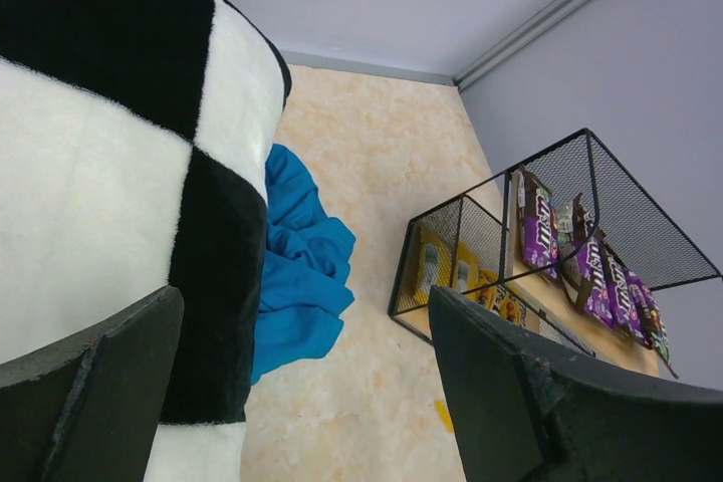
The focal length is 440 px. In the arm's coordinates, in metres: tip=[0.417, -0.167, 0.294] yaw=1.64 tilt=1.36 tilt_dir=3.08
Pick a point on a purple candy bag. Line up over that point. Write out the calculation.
Purple candy bag: pixel (537, 220)
Going straight down, the gripper lands at: (202, 350)
Error right in the picture ≈ 0.334 m
Error up in the picture ≈ 0.167 m
Picture right, in the arm's axes = (cos(yaw), sin(yaw)) = (cos(1.64), sin(1.64)) = (-0.069, 0.998)
Picture up, in the arm's axes = (-sin(yaw), cos(yaw)) = (-0.998, -0.069)
Move = error right * picture right + error up * picture up = 0.334 * (-0.069, 0.998) + 0.167 * (-0.998, -0.069) = (-0.190, 0.322) m
Target = tip + move = (0.417, -0.167) + (-0.190, 0.322) = (0.227, 0.155) m
Length of the move = sqrt((-0.190)^2 + 0.322^2) = 0.374 m
Lined up already (within 0.02 m)? 0.374 >= 0.02, so no
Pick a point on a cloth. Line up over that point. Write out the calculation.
Cloth: pixel (307, 296)
Going straight down, the gripper lands at: (202, 350)
Error right in the picture ≈ 0.142 m
Error up in the picture ≈ 0.090 m
Picture right, in the arm's axes = (cos(yaw), sin(yaw)) = (cos(1.64), sin(1.64)) = (-0.069, 0.998)
Picture up, in the arm's axes = (-sin(yaw), cos(yaw)) = (-0.998, -0.069)
Move = error right * picture right + error up * picture up = 0.142 * (-0.069, 0.998) + 0.090 * (-0.998, -0.069) = (-0.100, 0.136) m
Target = tip + move = (0.417, -0.167) + (-0.100, 0.136) = (0.317, -0.031) m
Length of the move = sqrt((-0.100)^2 + 0.136^2) = 0.169 m
Lined up already (within 0.02 m)? 0.169 >= 0.02, so no
